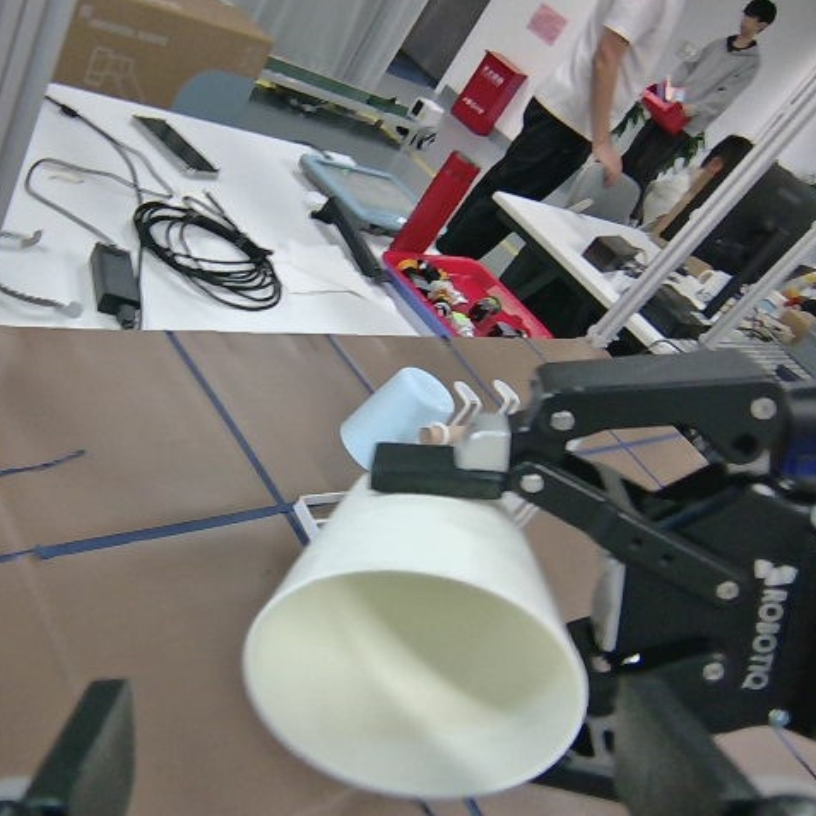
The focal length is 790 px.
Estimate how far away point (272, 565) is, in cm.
66.4
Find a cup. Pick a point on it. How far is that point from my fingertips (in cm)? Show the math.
Where the fingertips would meet: pixel (382, 693), depth ≈ 16.0 cm
Cup: pixel (413, 662), depth ≈ 23.7 cm
Forward = object depth - fingertip depth = 23.7 - 16.0 = 7.7 cm
Right of the fingertips ≈ 1.5 cm
Down from the fingertips ≈ 1.9 cm
Total distance = sqrt(forward^2 + right^2 + down^2) = sqrt(7.7^2 + 1.5^2 + 1.9^2) = 8.1 cm
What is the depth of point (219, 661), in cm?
57.1
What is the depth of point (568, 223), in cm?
240.8
